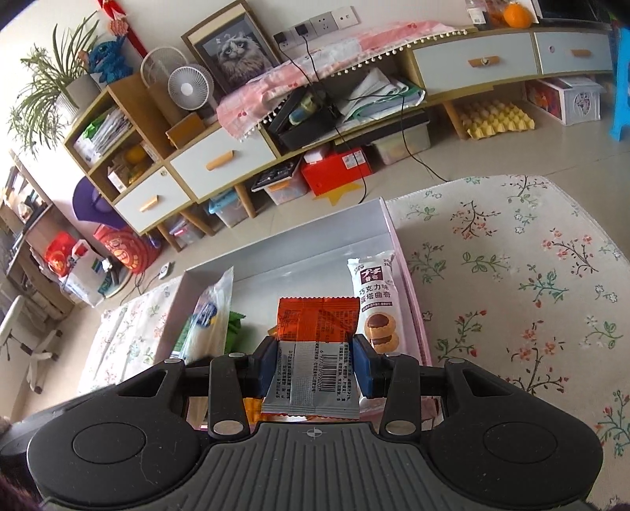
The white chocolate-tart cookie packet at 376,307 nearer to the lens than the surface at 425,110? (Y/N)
Y
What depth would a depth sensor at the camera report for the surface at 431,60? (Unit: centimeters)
66.9cm
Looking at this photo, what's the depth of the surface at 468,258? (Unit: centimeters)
23.6cm
